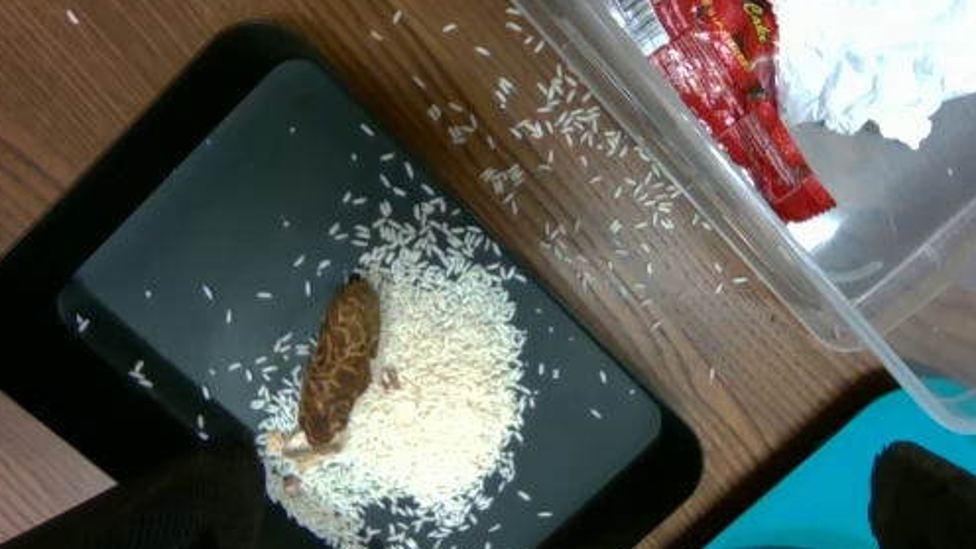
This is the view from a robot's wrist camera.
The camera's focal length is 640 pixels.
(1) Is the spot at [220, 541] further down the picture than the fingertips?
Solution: Yes.
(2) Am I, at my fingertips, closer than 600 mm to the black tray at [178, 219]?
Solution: Yes.
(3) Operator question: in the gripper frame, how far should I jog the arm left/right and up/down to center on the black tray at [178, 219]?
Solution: 175 mm left and 44 mm down.
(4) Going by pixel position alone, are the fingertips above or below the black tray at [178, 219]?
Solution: Below.
